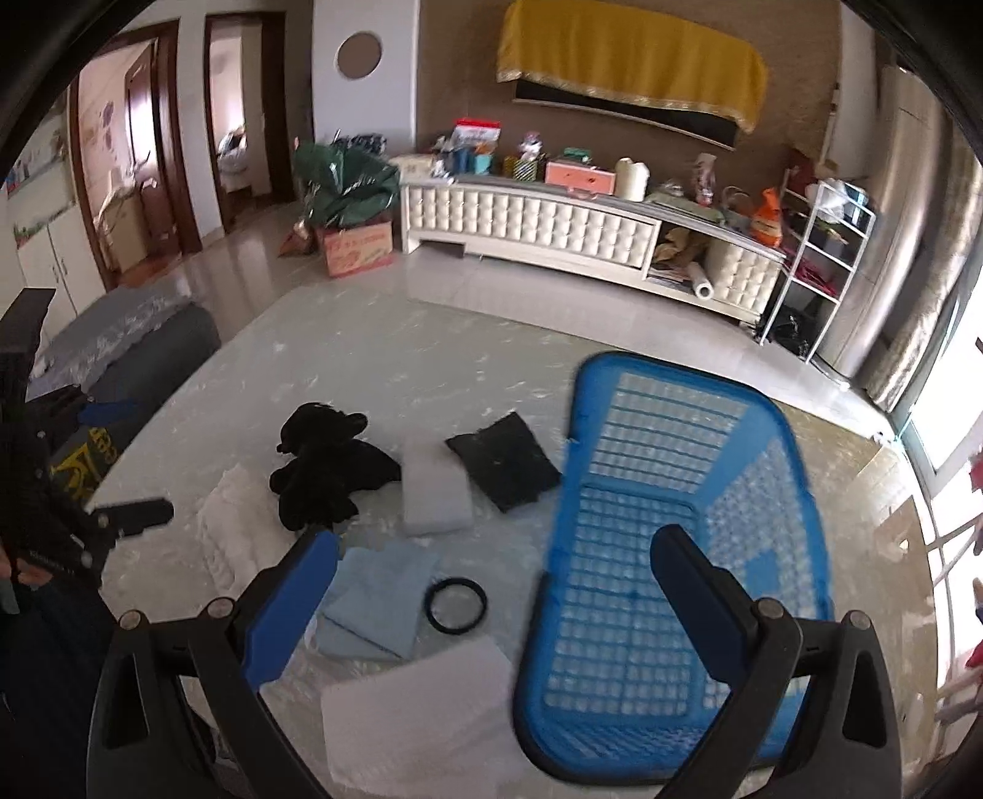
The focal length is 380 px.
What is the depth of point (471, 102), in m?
1.232
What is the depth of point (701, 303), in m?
1.360
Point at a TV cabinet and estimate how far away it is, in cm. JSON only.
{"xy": [553, 228], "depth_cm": 132.6}
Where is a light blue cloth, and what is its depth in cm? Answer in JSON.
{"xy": [375, 597], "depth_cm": 21.8}
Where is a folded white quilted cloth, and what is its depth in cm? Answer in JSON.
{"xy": [234, 529], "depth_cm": 23.4}
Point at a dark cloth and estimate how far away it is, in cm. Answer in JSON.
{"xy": [504, 461], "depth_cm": 29.0}
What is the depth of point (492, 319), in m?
0.452
